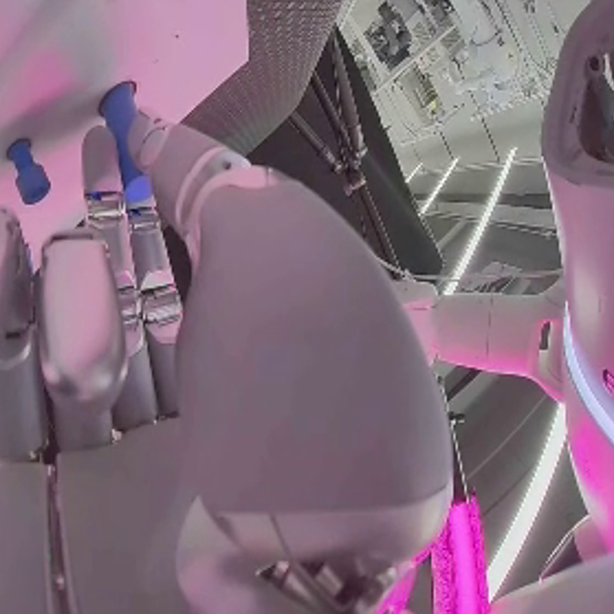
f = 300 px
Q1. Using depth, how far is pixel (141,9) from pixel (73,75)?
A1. 3.4 cm

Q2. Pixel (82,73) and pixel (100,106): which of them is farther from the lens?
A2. pixel (100,106)

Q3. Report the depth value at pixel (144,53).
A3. 9.5 cm

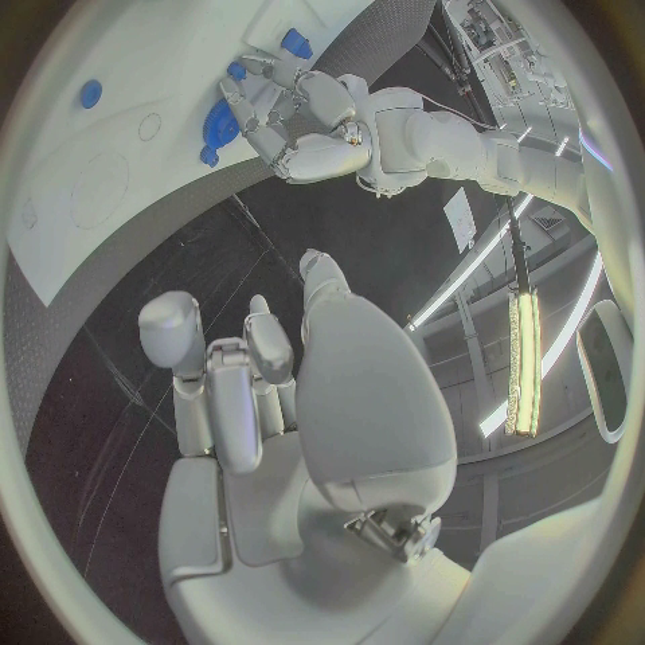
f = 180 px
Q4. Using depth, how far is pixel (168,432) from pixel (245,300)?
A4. 57.2 cm

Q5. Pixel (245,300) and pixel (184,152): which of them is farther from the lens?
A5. pixel (245,300)

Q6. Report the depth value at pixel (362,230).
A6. 93.6 cm

